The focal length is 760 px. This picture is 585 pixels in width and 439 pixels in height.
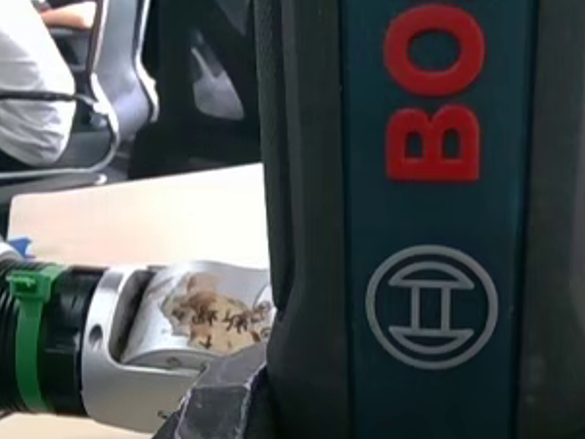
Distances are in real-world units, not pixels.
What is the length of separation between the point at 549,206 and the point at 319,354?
0.024 meters

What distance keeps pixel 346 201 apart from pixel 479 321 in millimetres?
15

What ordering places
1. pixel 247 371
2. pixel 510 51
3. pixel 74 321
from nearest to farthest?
pixel 510 51
pixel 247 371
pixel 74 321

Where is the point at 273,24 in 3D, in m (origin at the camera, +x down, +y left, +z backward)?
(-0.016, 0.001, -0.067)

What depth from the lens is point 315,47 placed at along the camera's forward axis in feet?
0.210

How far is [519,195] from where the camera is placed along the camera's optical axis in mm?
61

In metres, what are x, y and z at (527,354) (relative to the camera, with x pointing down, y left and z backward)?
(0.012, -0.020, -0.064)

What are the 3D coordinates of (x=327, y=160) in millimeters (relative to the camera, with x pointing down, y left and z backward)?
(-5, -3, -65)

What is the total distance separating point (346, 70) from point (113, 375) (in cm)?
21.1

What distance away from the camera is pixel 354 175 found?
0.212 ft

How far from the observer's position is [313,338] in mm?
70

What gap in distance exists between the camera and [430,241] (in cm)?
6.3

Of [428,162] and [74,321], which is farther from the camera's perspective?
[74,321]

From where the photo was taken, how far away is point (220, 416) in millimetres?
72

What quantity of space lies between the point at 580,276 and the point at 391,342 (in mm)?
17

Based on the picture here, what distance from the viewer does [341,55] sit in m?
0.064

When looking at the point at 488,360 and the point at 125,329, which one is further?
the point at 125,329

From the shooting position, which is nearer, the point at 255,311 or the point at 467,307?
the point at 467,307

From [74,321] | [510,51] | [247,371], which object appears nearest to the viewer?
[510,51]

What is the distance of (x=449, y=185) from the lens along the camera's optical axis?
6.2cm

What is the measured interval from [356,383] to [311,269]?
11 millimetres

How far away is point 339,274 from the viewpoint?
6.7 cm

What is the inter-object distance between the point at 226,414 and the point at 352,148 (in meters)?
0.028
